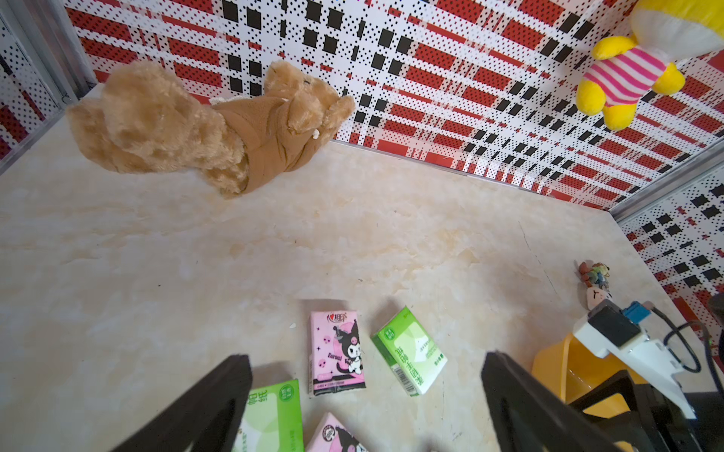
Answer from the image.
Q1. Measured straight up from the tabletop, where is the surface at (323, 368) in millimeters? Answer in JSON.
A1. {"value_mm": 28}

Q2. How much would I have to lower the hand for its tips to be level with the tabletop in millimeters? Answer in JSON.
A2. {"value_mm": 200}

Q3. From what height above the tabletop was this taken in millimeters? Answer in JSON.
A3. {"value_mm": 301}

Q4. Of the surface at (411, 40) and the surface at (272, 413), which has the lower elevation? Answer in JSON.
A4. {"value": "surface at (272, 413)"}

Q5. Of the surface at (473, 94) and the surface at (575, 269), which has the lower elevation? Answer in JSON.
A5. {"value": "surface at (575, 269)"}

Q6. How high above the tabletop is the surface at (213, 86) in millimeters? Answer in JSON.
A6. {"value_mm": 20}

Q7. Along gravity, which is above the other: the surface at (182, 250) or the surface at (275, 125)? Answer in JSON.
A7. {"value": "surface at (275, 125)"}

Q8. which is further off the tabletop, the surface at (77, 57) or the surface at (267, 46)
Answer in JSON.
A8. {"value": "surface at (267, 46)"}

